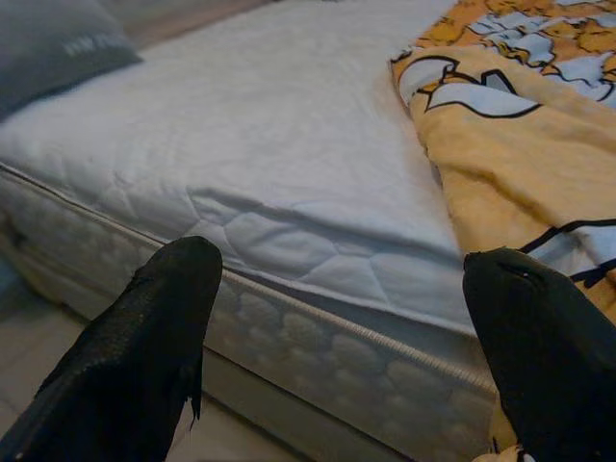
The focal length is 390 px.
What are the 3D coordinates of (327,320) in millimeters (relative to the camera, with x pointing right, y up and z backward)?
(19, -99, -440)

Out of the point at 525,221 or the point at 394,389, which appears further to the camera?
the point at 394,389

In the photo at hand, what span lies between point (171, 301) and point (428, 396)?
1.288 ft

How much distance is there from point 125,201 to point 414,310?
42.3 centimetres

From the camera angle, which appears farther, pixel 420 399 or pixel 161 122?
pixel 161 122

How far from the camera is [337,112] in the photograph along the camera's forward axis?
0.605 m

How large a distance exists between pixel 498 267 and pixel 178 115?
2.225ft

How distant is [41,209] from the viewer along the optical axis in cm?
70.3

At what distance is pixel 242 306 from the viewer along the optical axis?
50.6 cm

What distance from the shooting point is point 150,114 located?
0.692 meters

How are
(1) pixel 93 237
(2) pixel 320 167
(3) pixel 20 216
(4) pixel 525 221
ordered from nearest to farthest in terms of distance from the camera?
(4) pixel 525 221 → (2) pixel 320 167 → (1) pixel 93 237 → (3) pixel 20 216

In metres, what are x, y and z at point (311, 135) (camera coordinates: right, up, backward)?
(0.000, 0.137, -0.557)

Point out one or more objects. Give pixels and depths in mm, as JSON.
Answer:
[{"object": "bare mattress", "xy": [261, 164], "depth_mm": 515}]

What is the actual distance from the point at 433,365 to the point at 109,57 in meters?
0.943

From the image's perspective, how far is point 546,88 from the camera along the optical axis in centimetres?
43.8

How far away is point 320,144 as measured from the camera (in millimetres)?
531

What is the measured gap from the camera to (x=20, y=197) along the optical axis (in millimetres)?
730

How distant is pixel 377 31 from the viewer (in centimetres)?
93.0
